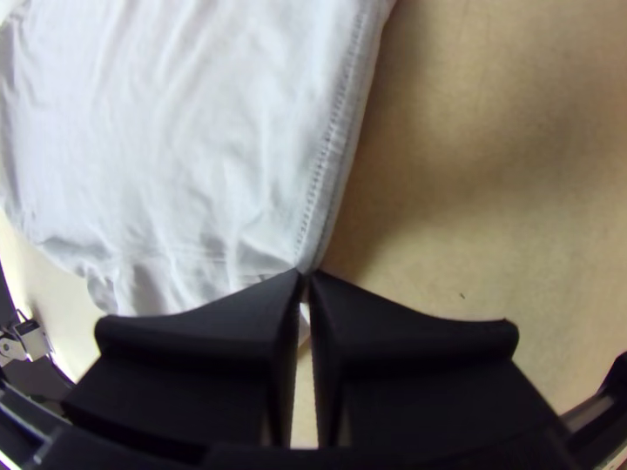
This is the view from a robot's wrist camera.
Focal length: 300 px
Could you check which is nearer to the camera, pixel (x=456, y=64) or pixel (x=292, y=75)? Use a full sentence.
Of pixel (x=456, y=64) and pixel (x=292, y=75), nearest the camera position is pixel (x=456, y=64).
Could you check which is nearer to the camera, pixel (x=510, y=33) or pixel (x=85, y=135)? Use a full sentence.
Of pixel (x=510, y=33) and pixel (x=85, y=135), nearest the camera position is pixel (x=510, y=33).
Could you check which is nearer to the camera, pixel (x=205, y=200) or pixel (x=420, y=289)? Use a full sentence.
Of pixel (x=205, y=200) and pixel (x=420, y=289), nearest the camera position is pixel (x=420, y=289).
Quick one: depth of pixel (x=327, y=204)? Use a full sentence.
The distance from the camera to pixel (x=327, y=204) is 12.0 cm.
Now find how far pixel (x=292, y=75) is from pixel (x=510, y=33). Use a full sentence.
The Euclidean distance from pixel (x=510, y=33) to pixel (x=292, y=75) measures 10.1 cm.
